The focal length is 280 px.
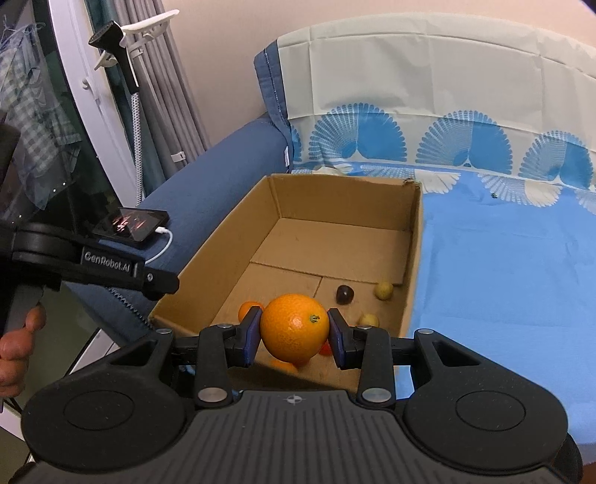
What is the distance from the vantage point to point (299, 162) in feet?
2.453

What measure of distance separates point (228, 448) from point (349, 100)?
729 millimetres

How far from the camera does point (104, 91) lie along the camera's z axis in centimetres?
75.2

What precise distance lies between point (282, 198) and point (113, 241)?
32.0cm

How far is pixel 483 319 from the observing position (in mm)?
326

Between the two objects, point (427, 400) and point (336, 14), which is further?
point (336, 14)

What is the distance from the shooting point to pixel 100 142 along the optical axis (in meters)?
0.866

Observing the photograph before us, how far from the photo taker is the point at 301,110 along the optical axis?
2.225 feet

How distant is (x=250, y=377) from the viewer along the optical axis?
0.259 meters

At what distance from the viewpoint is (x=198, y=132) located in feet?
3.375

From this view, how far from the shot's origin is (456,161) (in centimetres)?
60.1

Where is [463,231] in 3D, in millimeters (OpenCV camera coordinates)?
(322, -33, 464)

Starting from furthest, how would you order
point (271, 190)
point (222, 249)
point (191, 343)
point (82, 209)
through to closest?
point (82, 209), point (271, 190), point (222, 249), point (191, 343)

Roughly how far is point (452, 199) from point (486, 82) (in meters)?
0.326

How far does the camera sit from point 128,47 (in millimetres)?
543

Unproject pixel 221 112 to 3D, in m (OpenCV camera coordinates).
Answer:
(-0.292, -0.542, 0.993)

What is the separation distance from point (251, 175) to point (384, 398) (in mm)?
574

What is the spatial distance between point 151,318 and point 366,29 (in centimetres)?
74.7

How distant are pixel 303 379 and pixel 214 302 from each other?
0.761ft

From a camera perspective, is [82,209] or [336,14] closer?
[336,14]

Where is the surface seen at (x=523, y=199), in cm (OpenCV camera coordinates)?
(52.7, -11.4, 47.7)

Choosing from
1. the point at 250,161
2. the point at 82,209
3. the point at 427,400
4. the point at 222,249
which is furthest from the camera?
the point at 82,209

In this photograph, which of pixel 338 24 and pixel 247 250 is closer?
pixel 247 250
